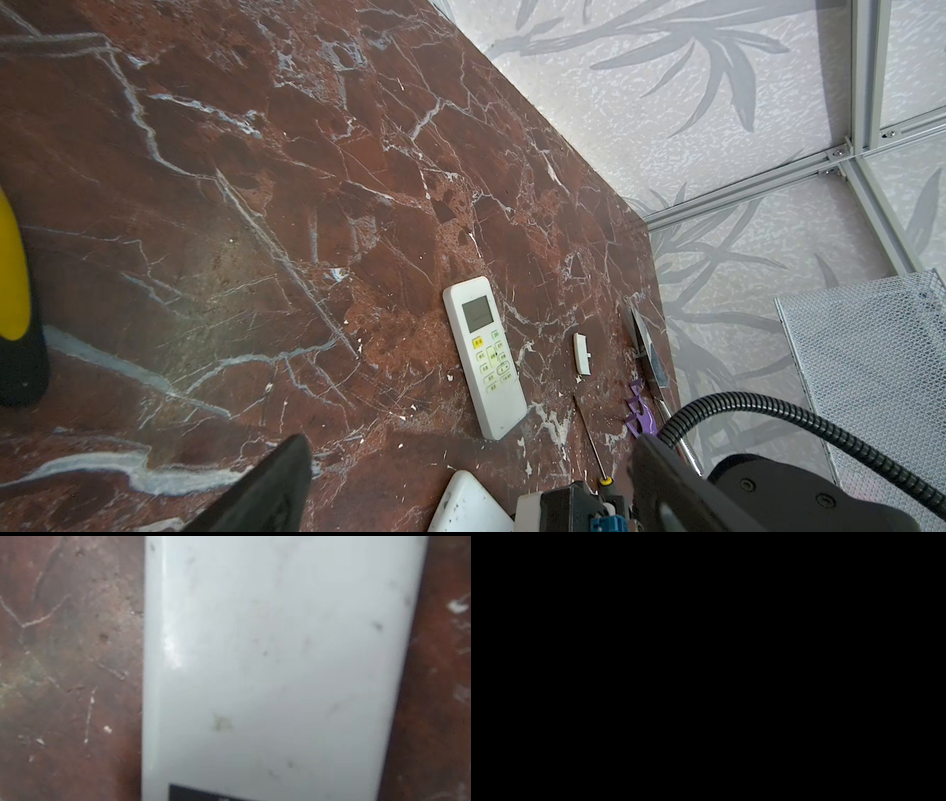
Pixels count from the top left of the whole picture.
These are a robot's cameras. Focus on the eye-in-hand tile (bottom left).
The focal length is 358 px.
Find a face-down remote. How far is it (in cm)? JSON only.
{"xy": [279, 641], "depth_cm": 6.9}
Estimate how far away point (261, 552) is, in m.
0.066
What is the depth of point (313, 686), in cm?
7.0
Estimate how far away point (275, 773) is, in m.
0.075
